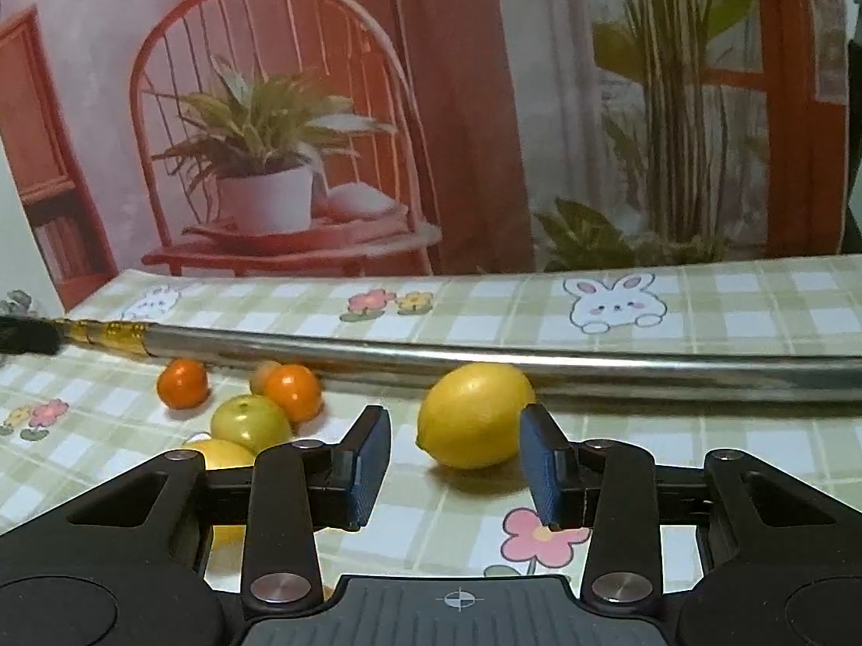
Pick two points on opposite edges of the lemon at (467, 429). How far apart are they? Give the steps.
True span ~ 5.6 cm
Edge pixels: (455, 467), (491, 363)
Apparent span = sqrt((491 - 455)**2 + (467 - 363)**2) = 110 px
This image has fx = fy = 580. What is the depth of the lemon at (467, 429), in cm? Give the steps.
Depth = focal length * true span / apparent span = 580 * 5.6 / 110 = 29.5 cm
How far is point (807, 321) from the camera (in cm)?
35.6
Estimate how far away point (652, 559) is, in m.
0.062
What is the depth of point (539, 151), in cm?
64.5
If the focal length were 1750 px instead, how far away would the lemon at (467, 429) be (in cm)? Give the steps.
Depth = focal length * true span / apparent span = 1750 * 5.6 / 110 = 89.1 cm
